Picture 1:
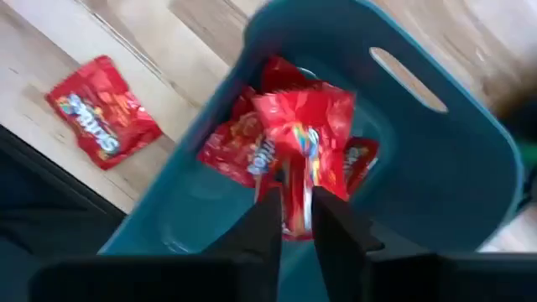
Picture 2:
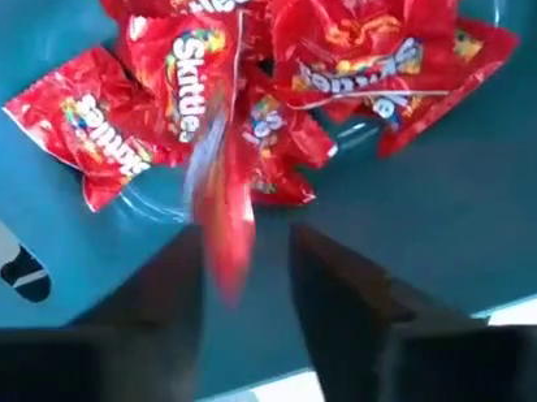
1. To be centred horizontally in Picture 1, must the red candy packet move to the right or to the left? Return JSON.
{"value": "right"}
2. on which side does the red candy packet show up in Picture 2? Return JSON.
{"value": "left"}
